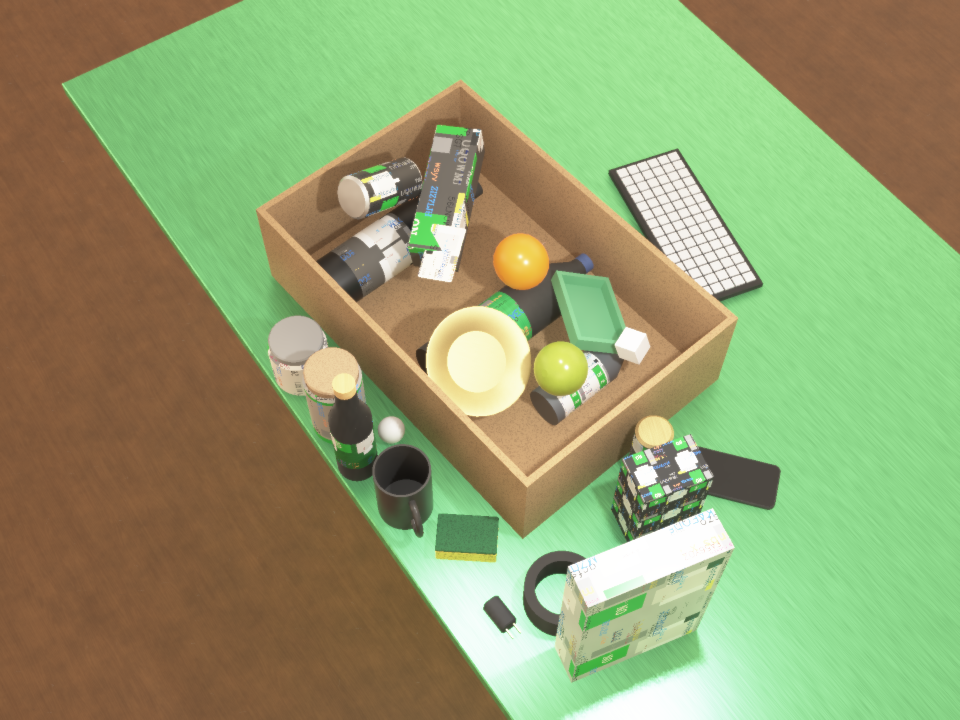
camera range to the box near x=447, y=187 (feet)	6.2
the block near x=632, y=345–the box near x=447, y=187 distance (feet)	1.2
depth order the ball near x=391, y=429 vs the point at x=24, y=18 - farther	point at x=24, y=18
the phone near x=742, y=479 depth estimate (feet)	5.9
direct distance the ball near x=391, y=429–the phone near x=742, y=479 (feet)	1.7
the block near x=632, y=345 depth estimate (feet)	5.8
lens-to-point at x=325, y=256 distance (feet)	6.2
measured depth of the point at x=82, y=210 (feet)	10.5
